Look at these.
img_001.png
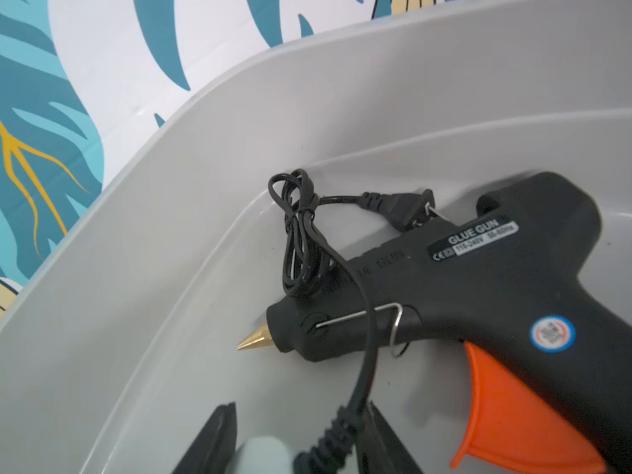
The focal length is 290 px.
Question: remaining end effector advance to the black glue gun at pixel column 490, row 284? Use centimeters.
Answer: Only counting the approach direction, the black glue gun at pixel column 490, row 284 is forward of the fingertip plane by 3.2 centimeters.

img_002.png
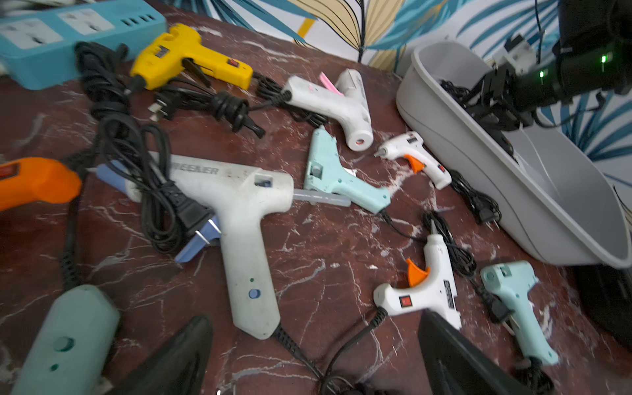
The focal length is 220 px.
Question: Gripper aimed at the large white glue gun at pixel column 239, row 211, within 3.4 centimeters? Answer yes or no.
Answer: No.

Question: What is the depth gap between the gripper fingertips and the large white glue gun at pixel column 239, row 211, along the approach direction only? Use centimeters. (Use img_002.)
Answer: In the gripper's forward direction, the gap from the tips to the large white glue gun at pixel column 239, row 211 measures 10.9 centimeters.

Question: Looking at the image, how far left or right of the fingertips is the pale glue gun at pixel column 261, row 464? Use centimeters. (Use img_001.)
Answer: Laterally, the pale glue gun at pixel column 261, row 464 lies away from the gripper tips by 0.9 centimeters to the left.

